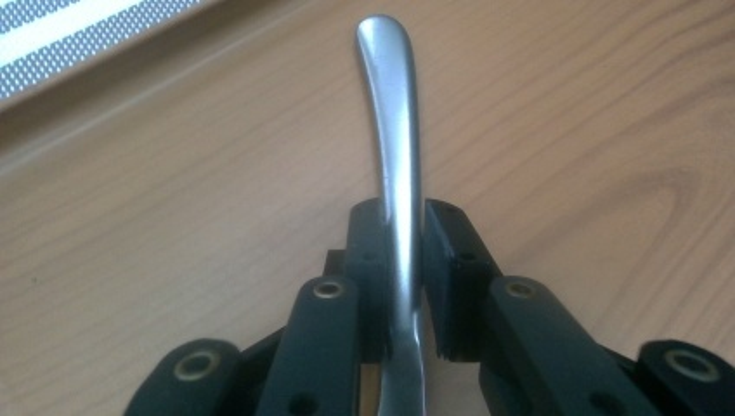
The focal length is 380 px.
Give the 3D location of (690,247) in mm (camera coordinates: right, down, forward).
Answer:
(112, 13, 129)

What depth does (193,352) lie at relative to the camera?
5.9cm

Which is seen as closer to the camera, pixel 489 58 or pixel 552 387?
pixel 552 387

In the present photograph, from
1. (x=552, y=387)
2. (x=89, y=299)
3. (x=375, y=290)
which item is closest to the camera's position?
(x=552, y=387)

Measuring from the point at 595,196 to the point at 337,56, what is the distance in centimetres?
10.2

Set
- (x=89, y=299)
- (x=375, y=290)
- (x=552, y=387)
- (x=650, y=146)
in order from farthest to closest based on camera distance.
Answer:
1. (x=650, y=146)
2. (x=89, y=299)
3. (x=375, y=290)
4. (x=552, y=387)

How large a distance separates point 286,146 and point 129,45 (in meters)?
0.06

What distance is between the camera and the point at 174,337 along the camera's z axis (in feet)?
0.34

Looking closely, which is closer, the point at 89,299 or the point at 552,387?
the point at 552,387

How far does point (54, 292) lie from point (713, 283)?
20.4 cm

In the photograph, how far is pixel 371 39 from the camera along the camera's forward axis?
0.12m

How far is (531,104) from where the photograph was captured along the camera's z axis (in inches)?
5.37

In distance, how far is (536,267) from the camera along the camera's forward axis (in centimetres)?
12.0

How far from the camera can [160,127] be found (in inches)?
4.58

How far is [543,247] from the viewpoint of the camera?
12.2cm

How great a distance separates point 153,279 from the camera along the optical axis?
105 mm

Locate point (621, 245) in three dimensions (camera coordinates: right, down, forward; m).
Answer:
(0.085, 0.012, 0.126)

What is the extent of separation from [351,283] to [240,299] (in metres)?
0.05

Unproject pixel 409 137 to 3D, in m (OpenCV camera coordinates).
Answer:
(0.012, -0.020, 0.105)

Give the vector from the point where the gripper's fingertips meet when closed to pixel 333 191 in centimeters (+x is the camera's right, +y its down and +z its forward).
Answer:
(-2.0, -1.3, 0.5)

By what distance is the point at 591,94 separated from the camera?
141mm

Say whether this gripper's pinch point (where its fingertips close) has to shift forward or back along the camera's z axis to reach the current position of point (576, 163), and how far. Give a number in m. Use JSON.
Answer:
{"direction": "forward", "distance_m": 0.019}

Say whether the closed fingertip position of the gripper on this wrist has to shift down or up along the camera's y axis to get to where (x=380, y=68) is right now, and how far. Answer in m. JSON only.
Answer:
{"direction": "up", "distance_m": 0.049}

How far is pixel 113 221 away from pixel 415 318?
0.09 meters

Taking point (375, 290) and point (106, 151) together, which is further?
point (106, 151)

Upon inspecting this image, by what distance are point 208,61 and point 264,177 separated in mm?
45

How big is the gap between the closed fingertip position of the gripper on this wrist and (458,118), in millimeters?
48
